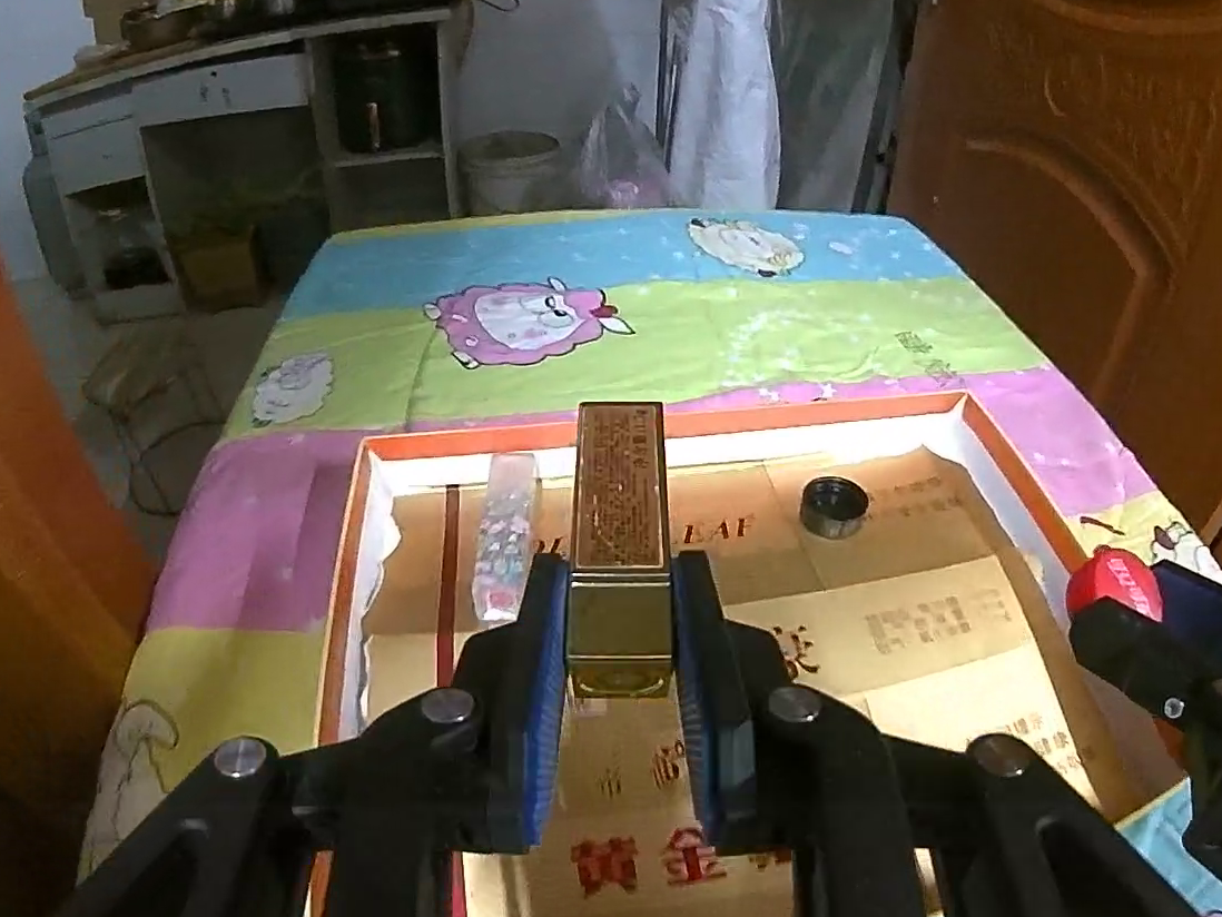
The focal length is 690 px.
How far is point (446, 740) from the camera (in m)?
0.068
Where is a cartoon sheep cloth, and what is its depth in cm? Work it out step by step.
Position in the image: (516, 324)
Edges: (442, 332), (617, 312)
Size in pixels = √((617 - 442)² + (332 - 312)²) = 176 px
Real size ≈ 11.4 cm
Depth = focal length · real size / size in pixels = 690 · 11.4 / 176 = 44.7 cm
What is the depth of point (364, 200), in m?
1.658
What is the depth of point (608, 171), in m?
1.329
